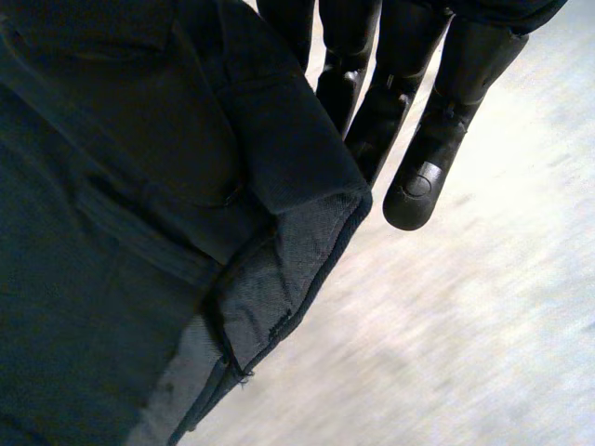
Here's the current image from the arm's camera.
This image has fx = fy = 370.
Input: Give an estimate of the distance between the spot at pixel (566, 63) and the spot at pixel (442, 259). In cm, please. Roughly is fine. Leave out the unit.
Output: 27
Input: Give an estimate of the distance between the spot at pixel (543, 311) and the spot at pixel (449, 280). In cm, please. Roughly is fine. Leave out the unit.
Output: 11
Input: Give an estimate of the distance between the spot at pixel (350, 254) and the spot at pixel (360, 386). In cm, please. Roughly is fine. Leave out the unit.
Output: 15
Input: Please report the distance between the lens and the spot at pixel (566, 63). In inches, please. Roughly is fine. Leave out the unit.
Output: 16
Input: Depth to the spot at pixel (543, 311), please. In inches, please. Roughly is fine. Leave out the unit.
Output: 16
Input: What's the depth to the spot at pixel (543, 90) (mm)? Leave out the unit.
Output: 420
